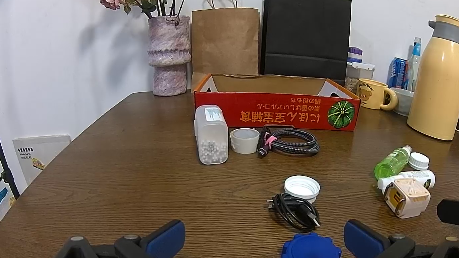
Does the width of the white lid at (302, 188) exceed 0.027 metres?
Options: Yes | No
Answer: Yes
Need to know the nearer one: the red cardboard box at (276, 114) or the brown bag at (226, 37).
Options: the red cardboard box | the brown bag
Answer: the red cardboard box
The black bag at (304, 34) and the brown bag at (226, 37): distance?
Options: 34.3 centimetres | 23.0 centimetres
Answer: 23.0 centimetres
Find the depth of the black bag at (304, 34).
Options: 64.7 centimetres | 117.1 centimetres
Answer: 64.7 centimetres
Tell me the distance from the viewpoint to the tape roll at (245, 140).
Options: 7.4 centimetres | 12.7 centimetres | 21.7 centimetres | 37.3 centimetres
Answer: 37.3 centimetres
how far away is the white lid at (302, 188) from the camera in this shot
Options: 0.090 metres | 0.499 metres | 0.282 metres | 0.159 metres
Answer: 0.282 metres
